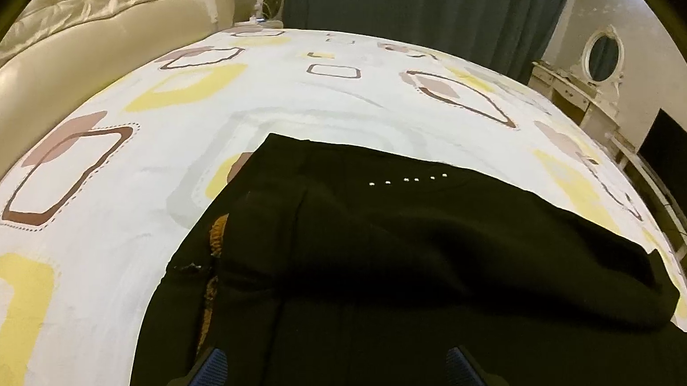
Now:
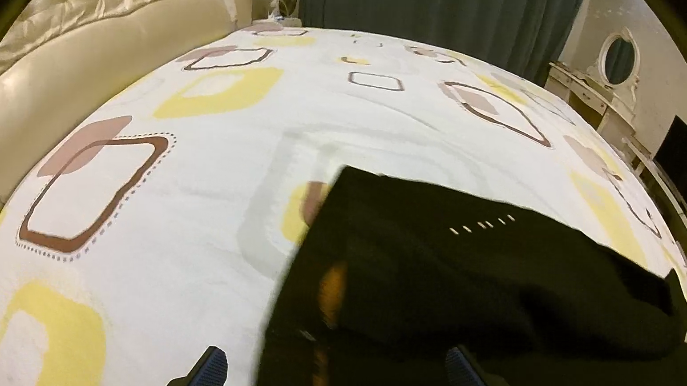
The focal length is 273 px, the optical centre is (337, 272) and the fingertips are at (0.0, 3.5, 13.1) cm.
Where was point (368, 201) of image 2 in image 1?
[286, 162]
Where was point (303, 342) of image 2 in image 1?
[196, 277]
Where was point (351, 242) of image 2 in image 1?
[251, 190]
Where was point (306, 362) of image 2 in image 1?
[197, 297]
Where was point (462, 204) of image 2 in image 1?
[391, 164]
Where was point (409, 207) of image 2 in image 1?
[328, 166]
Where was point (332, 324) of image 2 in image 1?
[220, 259]
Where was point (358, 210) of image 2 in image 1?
[273, 168]
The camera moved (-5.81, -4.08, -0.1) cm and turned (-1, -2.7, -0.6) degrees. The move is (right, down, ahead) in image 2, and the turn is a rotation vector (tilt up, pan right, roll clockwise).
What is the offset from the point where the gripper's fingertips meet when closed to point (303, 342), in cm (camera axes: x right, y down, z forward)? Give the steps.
In image 1: (196, 277)
Lens distortion: too large to triangulate
Estimated depth ≈ 15.6 cm
Right of the camera = (x − centre x) × depth / focal length = (303 − 337) × 15.6 / 273 = -1.9 cm
Down from the camera = (y − centre y) × depth / focal length = (342 − 272) × 15.6 / 273 = 4.0 cm
Offset = (right, down, depth) − fingertips = (-1.9, 4.0, 15.6) − (0.0, 3.5, 13.1) = (-1.9, 0.5, 2.5) cm
Between the fingers? no
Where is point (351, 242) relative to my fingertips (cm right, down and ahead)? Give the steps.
In image 1: (251, 190)
Lens distortion: small
With the camera's turn undone = (251, 190) rotated by (1, 2.7, 0.6) degrees = (265, 185)
Parallax in x = 265 − 351 = -86 px
Pixels from centre = 265 − 337 = -72 px
Depth = (focal length × move right − pixels from centre × move ahead) / parallax = (273 × (-5.81) − (-72) × (-0.1)) / (-86) = (-1586.13 − 7.2) / (-86) = -1593.33 / (-86) = 18.5 cm
Right of the camera = (x − centre x) × depth / focal length = (351 − 337) × 18.5 / 273 = 0.9 cm
Down from the camera = (y − centre y) × depth / focal length = (242 − 272) × 18.5 / 273 = -2.0 cm
Offset = (right, down, depth) − fingertips = (0.9, -2.0, 18.5) − (0.0, 3.5, 13.1) = (0.9, -5.5, 5.4) cm
Between the fingers? no
